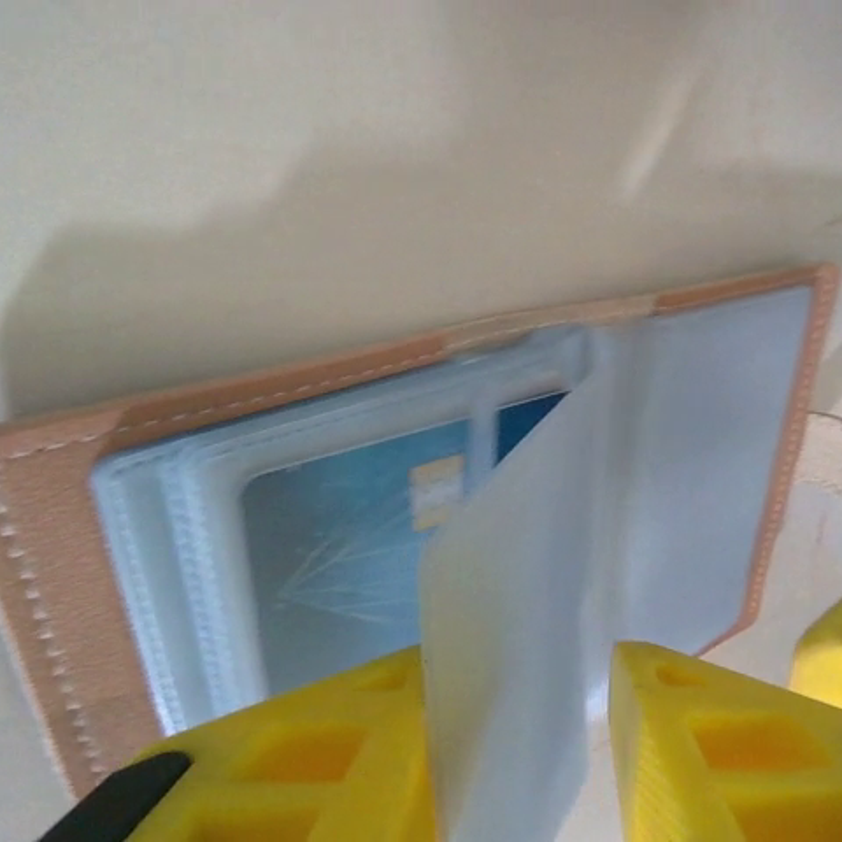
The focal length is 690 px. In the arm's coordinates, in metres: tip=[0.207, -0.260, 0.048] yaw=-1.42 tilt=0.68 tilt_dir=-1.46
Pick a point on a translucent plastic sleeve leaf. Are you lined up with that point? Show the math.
Translucent plastic sleeve leaf: at (520, 581)
Going straight down, the gripper lands at: (500, 647)
Offset right in the image ~ 0.005 m
Offset up in the image ~ 0.007 m
Image right, in the arm's axes = (cos(yaw), sin(yaw)) = (cos(-1.42), sin(-1.42)) = (0.150, -0.989)
Image up, in the arm's axes = (-sin(yaw), cos(yaw)) = (0.989, 0.150)
Move = offset right * image right + offset up * image up = 0.005 * (0.150, -0.989) + 0.007 * (0.989, 0.150) = (0.008, -0.004) m
Target = tip + move = (0.207, -0.260) + (0.008, -0.004) = (0.215, -0.264) m
Length of the move = sqrt(0.008**2 + (-0.004)**2) = 0.009 m
Lined up (within 0.02 m)? 0.009 < 0.02, so yes
